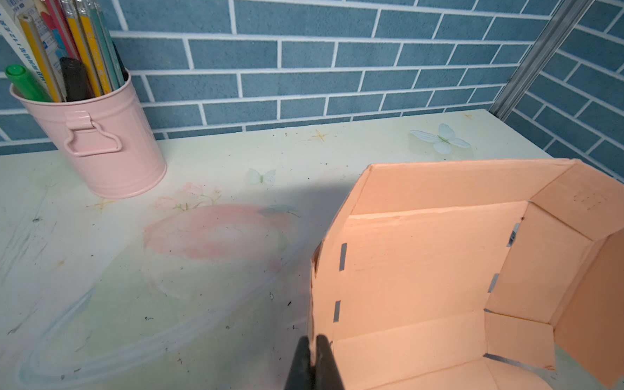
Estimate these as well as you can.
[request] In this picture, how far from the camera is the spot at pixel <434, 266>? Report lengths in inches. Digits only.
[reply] 7.1
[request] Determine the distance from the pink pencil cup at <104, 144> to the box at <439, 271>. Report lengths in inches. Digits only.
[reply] 13.7
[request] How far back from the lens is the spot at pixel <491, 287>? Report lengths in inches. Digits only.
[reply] 8.1
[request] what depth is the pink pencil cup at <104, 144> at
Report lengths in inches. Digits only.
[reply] 10.1
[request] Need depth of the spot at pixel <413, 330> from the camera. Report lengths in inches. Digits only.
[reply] 7.7
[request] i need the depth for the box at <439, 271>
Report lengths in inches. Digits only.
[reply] 7.2
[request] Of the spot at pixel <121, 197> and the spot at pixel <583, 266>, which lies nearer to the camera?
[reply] spot at pixel <583, 266>
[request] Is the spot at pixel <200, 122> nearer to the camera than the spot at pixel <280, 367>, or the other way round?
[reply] spot at pixel <280, 367>
